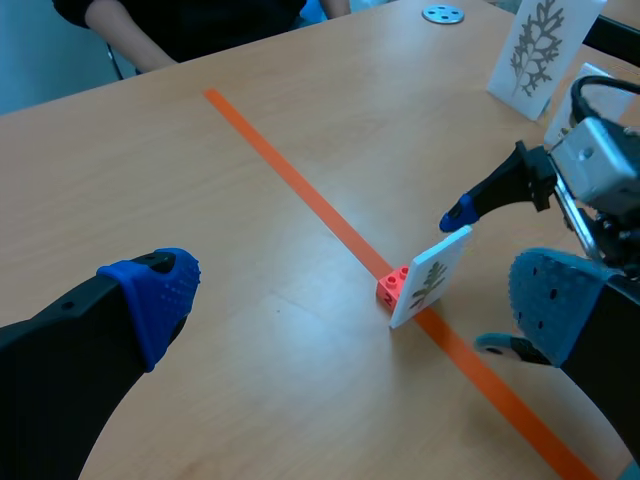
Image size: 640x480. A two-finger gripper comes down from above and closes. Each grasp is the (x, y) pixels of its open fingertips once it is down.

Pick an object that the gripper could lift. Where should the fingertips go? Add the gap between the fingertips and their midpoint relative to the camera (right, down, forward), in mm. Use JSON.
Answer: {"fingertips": [[410, 248], [456, 292]], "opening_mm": 47, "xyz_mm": [80, 16, 289]}

